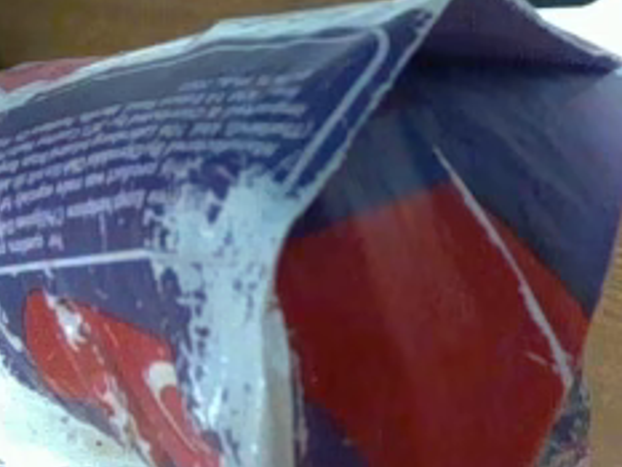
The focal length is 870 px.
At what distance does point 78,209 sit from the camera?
85 mm

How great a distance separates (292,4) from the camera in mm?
572

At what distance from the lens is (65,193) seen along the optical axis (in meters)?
0.09

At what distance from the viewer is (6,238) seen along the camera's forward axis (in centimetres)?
9.3
